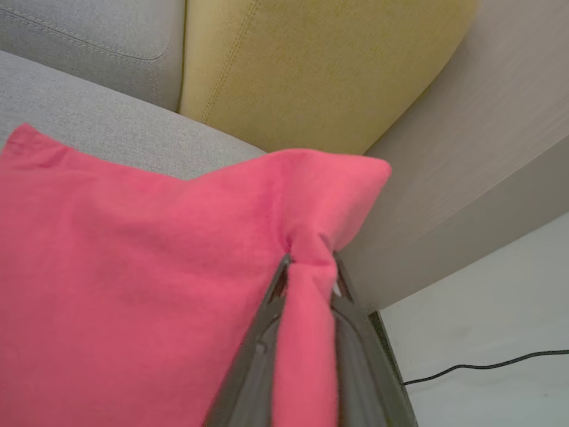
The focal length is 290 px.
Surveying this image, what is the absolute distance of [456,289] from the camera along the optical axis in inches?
22.13

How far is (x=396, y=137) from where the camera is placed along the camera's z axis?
1.663 ft

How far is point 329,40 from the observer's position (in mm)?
366

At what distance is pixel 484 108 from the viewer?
390 millimetres

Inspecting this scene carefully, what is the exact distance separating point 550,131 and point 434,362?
1.563 feet

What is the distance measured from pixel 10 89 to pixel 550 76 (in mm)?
540

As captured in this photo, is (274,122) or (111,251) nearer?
(111,251)

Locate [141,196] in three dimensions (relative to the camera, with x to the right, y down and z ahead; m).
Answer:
(-0.078, -0.009, 0.166)

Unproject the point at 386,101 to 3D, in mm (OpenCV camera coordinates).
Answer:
(156, -170, 449)

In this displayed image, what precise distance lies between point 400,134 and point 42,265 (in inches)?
19.82

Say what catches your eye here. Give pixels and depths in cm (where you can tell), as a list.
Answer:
- garment (105,267): 13.8 cm
- beige wall panel (519,147): 34.6 cm
- black cable (550,353)

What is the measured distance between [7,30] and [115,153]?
0.251 meters

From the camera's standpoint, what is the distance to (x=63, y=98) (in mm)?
261

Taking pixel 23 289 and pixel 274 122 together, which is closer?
pixel 23 289

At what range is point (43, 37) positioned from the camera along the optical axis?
1.180 feet

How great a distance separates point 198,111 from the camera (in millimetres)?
450

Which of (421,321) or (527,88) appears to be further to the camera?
(421,321)

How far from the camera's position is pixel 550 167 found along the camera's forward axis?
343mm
